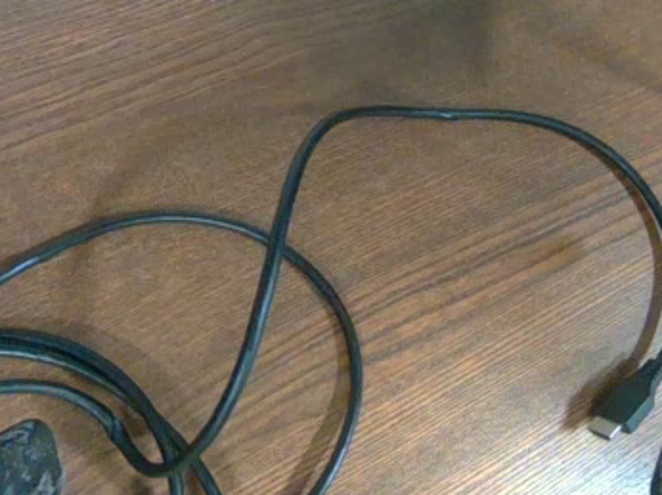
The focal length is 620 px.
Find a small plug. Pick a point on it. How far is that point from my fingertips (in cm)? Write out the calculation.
Where the fingertips would meet: at (362, 461), depth ~ 9.5 cm
Small plug: at (624, 406), depth ~ 30.5 cm
Forward = object depth - fingertip depth = 30.5 - 9.5 = 21.0 cm
Right of the fingertips ~ 12.7 cm
Down from the fingertips ~ 4.7 cm
Distance = sqrt(forward**2 + right**2 + down**2) = sqrt(21.0**2 + 12.7**2 + 4.7**2) = 25.0 cm
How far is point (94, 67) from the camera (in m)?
0.307
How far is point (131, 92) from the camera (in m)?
0.307
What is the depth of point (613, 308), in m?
0.329
